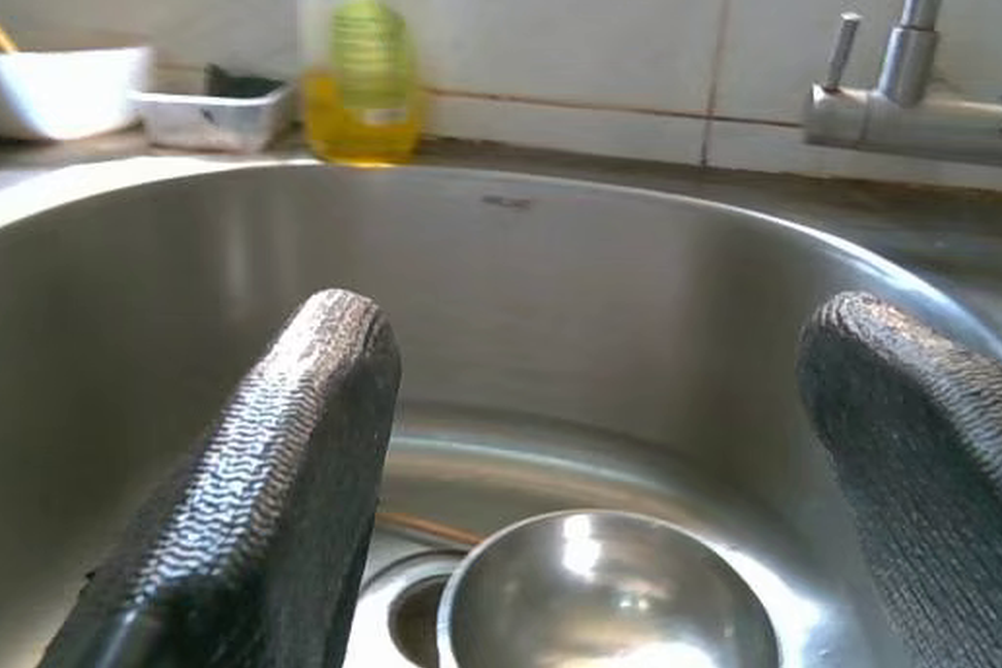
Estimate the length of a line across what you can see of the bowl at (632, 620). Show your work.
Real size: about 14.6 cm
Edges: (437, 620), (768, 620)
Size in pixels = 768 - 437 = 331 px
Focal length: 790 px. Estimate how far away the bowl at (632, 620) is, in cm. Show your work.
Distance from the camera = focal length * real size / size in pixels = 790 * 14.6 / 331 = 34.8 cm
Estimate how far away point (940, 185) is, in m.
0.48
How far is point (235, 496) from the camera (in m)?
0.06
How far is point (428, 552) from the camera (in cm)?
45.1
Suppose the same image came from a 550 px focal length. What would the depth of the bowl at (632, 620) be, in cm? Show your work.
Distance from the camera = focal length * real size / size in pixels = 550 * 14.6 / 331 = 24.3 cm
